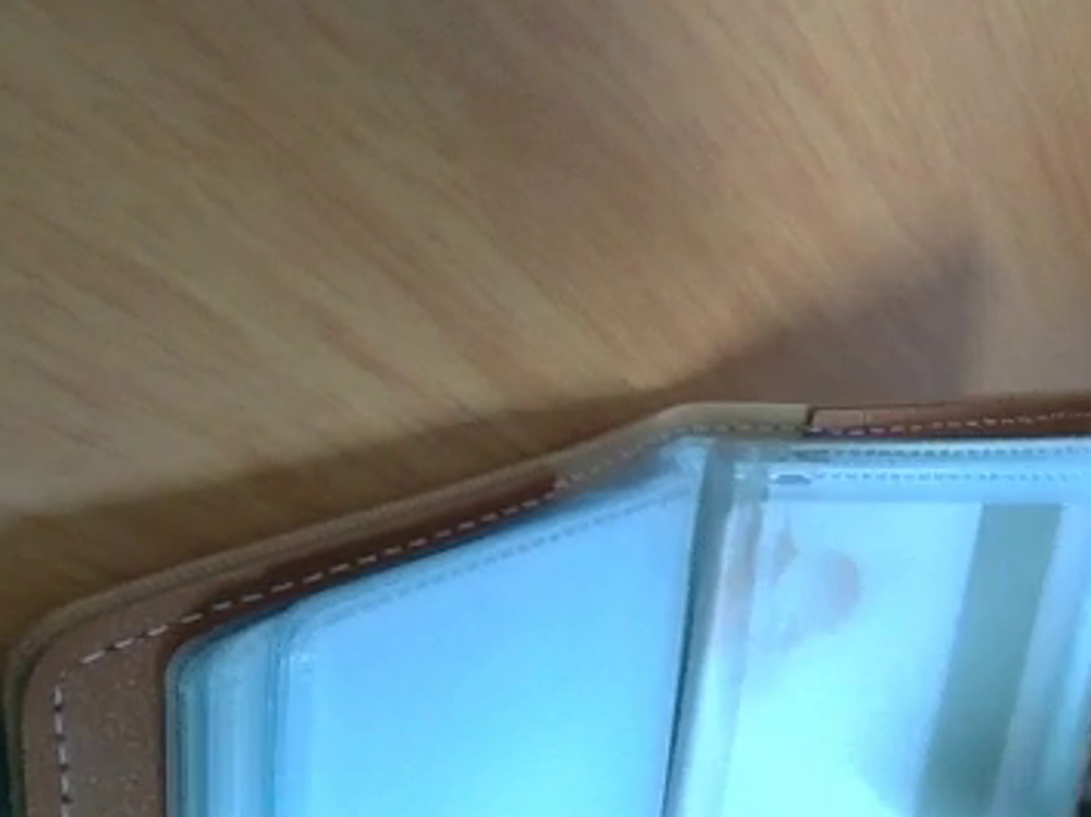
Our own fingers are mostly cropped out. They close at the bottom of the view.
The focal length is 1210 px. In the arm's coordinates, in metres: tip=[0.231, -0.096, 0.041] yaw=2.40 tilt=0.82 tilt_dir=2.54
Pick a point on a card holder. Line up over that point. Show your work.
Card holder: at (423, 787)
Spot straight below the gripper: (381, 667)
Offset right in the picture ≈ 0.004 m
Offset up in the picture ≈ -0.015 m
Picture right, in the arm's axes = (cos(yaw), sin(yaw)) = (cos(2.40), sin(2.40)) = (-0.737, 0.675)
Picture up, in the arm's axes = (-sin(yaw), cos(yaw)) = (-0.675, -0.737)
Move = offset right * picture right + offset up * picture up = 0.004 * (-0.737, 0.675) + (-0.015) * (-0.675, -0.737) = (0.007, 0.014) m
Goal = tip + move = (0.231, -0.096) + (0.007, 0.014) = (0.238, -0.082) m
Distance to move = sqrt(0.007^2 + 0.014^2) = 0.016 m
Lined up already (within 0.02 m)? 0.016 < 0.02, so yes
